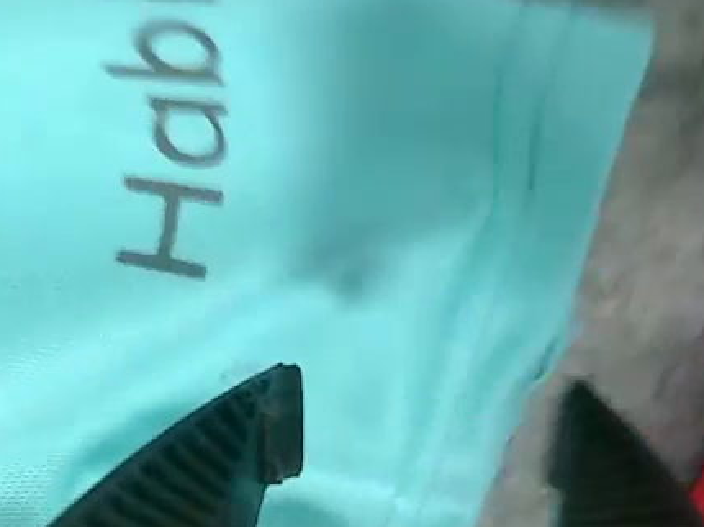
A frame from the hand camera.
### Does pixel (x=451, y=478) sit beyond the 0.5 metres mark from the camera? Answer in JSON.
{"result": false}

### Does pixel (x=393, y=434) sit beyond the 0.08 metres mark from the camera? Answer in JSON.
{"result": true}

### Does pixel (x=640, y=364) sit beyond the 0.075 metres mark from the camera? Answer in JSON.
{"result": true}

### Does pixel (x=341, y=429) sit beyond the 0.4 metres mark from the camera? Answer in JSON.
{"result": false}

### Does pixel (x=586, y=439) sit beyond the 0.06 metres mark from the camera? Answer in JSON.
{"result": true}

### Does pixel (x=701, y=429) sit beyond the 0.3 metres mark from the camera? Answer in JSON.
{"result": false}

